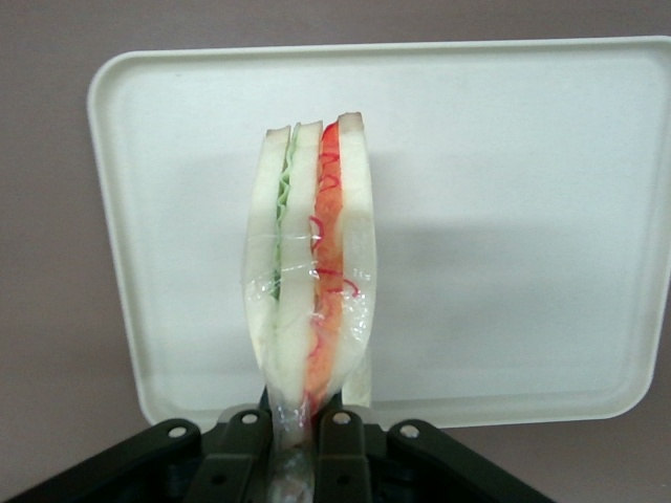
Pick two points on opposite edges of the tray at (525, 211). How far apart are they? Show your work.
True size ≈ 26.8 cm
Edges: (378, 45), (388, 423)
Apparent size = sqrt((388 - 378)^2 + (423 - 45)^2) = 378 px
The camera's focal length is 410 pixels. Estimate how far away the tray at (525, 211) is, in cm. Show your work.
Distance from the camera = focal length * true size / apparent size = 410 * 26.8 / 378 = 29.1 cm
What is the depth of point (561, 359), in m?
0.31
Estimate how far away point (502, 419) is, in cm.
31.4
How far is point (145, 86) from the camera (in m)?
0.25
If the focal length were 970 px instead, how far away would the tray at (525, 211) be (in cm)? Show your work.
Distance from the camera = focal length * true size / apparent size = 970 * 26.8 / 378 = 68.8 cm
